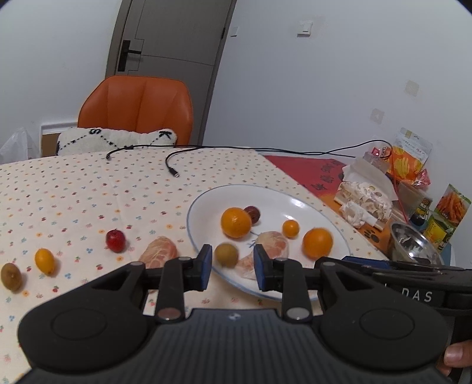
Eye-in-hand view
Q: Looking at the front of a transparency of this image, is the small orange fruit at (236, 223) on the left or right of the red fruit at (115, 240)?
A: right
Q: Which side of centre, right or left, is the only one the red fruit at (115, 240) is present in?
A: left
